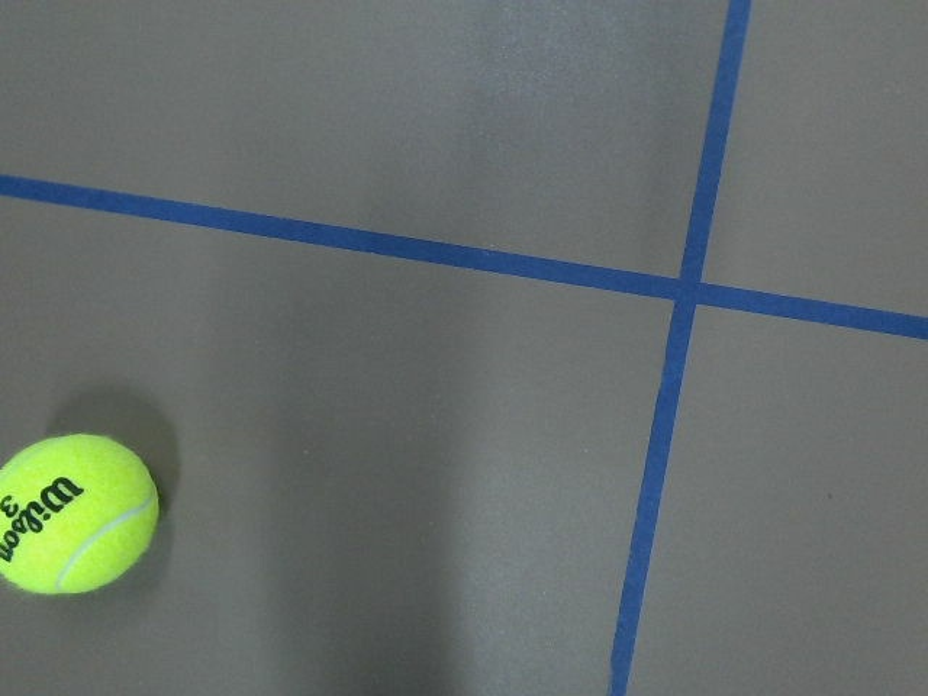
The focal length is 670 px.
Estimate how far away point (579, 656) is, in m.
0.32
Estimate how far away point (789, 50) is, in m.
0.30
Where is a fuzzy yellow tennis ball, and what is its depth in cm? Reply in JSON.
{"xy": [74, 515], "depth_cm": 26.9}
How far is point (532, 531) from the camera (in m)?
0.32
